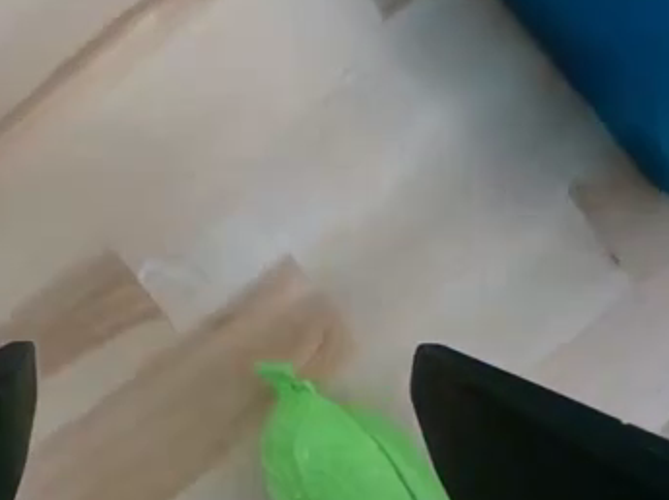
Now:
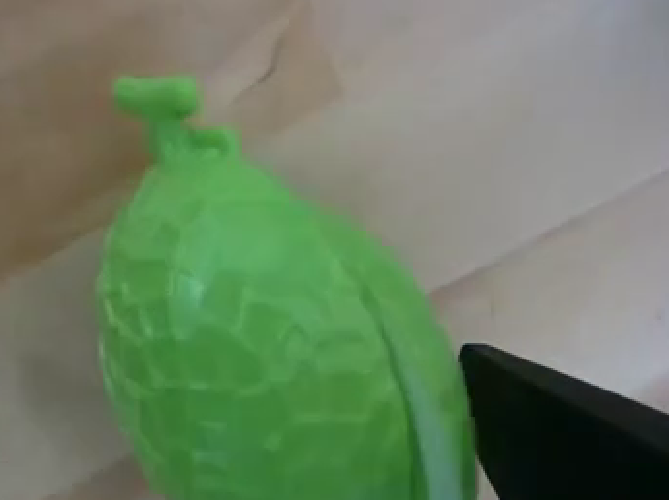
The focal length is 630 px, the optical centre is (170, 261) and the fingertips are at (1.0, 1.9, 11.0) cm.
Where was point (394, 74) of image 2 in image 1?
[389, 335]
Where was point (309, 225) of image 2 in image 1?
[351, 421]
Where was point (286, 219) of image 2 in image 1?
[340, 420]
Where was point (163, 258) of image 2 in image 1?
[290, 443]
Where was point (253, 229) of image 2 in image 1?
[326, 426]
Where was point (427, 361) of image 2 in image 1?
[417, 475]
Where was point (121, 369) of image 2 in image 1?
[281, 493]
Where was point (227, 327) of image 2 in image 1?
[322, 469]
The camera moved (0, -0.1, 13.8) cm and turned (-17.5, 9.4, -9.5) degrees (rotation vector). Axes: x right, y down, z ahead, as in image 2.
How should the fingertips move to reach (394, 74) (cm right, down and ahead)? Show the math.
Same point in image 1: (389, 335)
Lens distortion: small
Without the rotation = (389, 335) rotated by (17.5, -9.4, 9.5) degrees = (280, 168)
Disparity in x = 280 - 394 = -114 px
Pixels from centre = 280 - 170 = 110 px
Depth = (focal length × move right - pixels from centre × move ahead) / disparity = (630 × 0 - 110 × 13.8) / (-114) = (0 - 1518) / (-114) = -1518 / (-114) = 13.3 cm
Right of the camera = (x - centre x) × depth / focal length = (394 - 170) × 13.3 / 630 = 4.7 cm
Down from the camera = (y - centre y) × depth / focal length = (74 - 261) × 13.3 / 630 = -3.9 cm
Offset = (right, down, depth) - fingertips = (4.7, -3.9, 13.3) - (1.0, 1.9, 11.0) = (3.7, -5.8, 2.3) cm
Would the fingertips close on that exact spot? no
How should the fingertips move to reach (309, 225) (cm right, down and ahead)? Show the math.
Same point in image 1: (351, 421)
Lens distortion: small
Without the rotation = (351, 421) rotated by (17.5, -9.4, 9.5) degrees = (227, 241)
Disparity in x = 227 - 309 = -82 px
Pixels from centre = 227 - 170 = 57 px
Depth = (focal length × move right - pixels from centre × move ahead) / disparity = (630 × 0 - 57 × 13.8) / (-82) = (0 - 786.6) / (-82) = -786.6 / (-82) = 9.6 cm
Right of the camera = (x - centre x) × depth / focal length = (309 - 170) × 9.6 / 630 = 2.1 cm
Down from the camera = (y - centre y) × depth / focal length = (225 - 261) × 9.6 / 630 = -0.5 cm
Offset = (right, down, depth) - fingertips = (2.1, -0.5, 9.6) - (1.0, 1.9, 11.0) = (1.1, -2.4, -1.4) cm
Would the fingertips close on that exact spot? no
